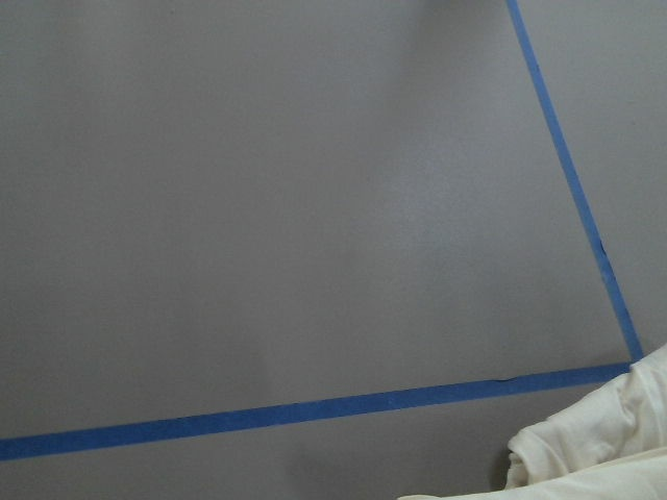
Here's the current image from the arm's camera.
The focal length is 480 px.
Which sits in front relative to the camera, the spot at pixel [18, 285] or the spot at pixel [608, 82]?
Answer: the spot at pixel [18, 285]
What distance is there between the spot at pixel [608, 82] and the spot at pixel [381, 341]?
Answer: 29.6 centimetres
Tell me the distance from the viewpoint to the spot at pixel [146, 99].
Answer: 32.0 centimetres
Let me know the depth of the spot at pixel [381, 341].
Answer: 28.5 centimetres
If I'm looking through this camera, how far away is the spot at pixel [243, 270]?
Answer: 28.7 centimetres
